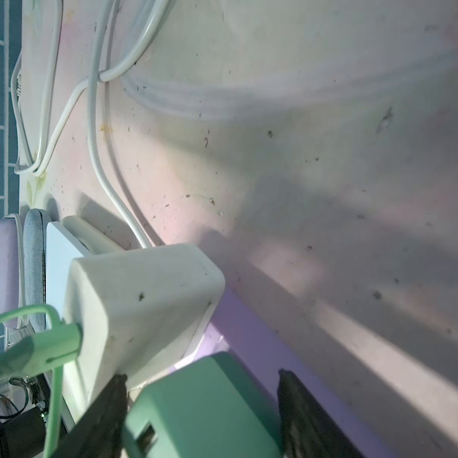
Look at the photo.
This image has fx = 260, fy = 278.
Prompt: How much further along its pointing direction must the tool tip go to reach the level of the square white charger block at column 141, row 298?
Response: 0.7 centimetres

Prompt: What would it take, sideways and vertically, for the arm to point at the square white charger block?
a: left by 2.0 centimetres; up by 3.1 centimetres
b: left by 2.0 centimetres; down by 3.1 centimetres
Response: a

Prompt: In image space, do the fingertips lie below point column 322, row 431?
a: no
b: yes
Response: a

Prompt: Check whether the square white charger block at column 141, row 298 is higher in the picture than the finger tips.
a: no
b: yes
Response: b

